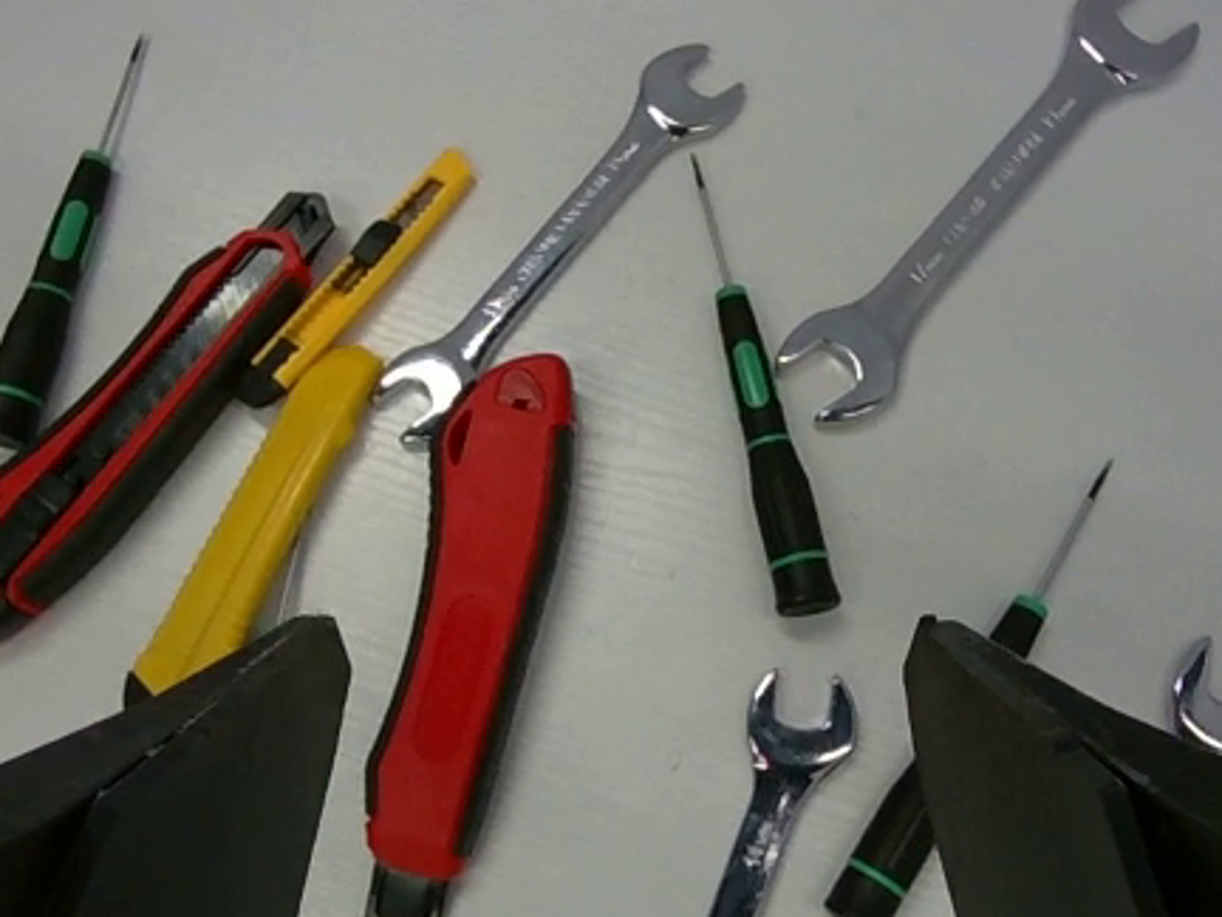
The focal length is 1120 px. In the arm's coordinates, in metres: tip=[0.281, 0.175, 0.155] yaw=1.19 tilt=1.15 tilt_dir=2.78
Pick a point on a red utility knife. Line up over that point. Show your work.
Red utility knife: pixel (504, 437)
Where the gripper would land: (653, 735)
Gap right in the picture: about -0.039 m
Gap up in the picture: about 0.078 m
Picture right, in the arm's axes = (cos(yaw), sin(yaw)) = (cos(1.19), sin(1.19)) = (0.372, 0.928)
Picture up, in the arm's axes = (-sin(yaw), cos(yaw)) = (-0.928, 0.372)
Move = gap right * picture right + gap up * picture up = -0.039 * (0.372, 0.928) + 0.078 * (-0.928, 0.372) = (-0.087, -0.007) m
Goal = tip + move = (0.281, 0.175) + (-0.087, -0.007) = (0.194, 0.168) m
Distance to move = sqrt((-0.087)^2 + (-0.007)^2) = 0.087 m
Lined up before the move (within 0.02 m)? 0.087 >= 0.02, so no
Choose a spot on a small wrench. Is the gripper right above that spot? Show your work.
Small wrench: pixel (674, 111)
Where the gripper would land: (653, 735)
Gap right in the picture: about 0.008 m
Gap up in the picture: about 0.190 m
Picture right, in the arm's axes = (cos(yaw), sin(yaw)) = (cos(1.19), sin(1.19)) = (0.372, 0.928)
Picture up, in the arm's axes = (-sin(yaw), cos(yaw)) = (-0.928, 0.372)
Move = gap right * picture right + gap up * picture up = 0.008 * (0.372, 0.928) + 0.190 * (-0.928, 0.372) = (-0.173, 0.078) m
Goal = tip + move = (0.281, 0.175) + (-0.173, 0.078) = (0.108, 0.253) m
Distance to move = sqrt((-0.173)^2 + 0.078^2) = 0.190 m
Lined up (within 0.02 m)? 0.190 >= 0.02, so no
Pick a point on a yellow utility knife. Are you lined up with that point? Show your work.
Yellow utility knife: pixel (391, 239)
Where the gripper would land: (653, 735)
Gap right in the picture: about -0.077 m
Gap up in the picture: about 0.145 m
Picture right, in the arm's axes = (cos(yaw), sin(yaw)) = (cos(1.19), sin(1.19)) = (0.372, 0.928)
Picture up, in the arm's axes = (-sin(yaw), cos(yaw)) = (-0.928, 0.372)
Move = gap right * picture right + gap up * picture up = -0.077 * (0.372, 0.928) + 0.145 * (-0.928, 0.372) = (-0.163, -0.018) m
Goal = tip + move = (0.281, 0.175) + (-0.163, -0.018) = (0.118, 0.157) m
Distance to move = sqrt((-0.163)^2 + (-0.018)^2) = 0.164 m
Lined up (within 0.02 m)? 0.164 >= 0.02, so no
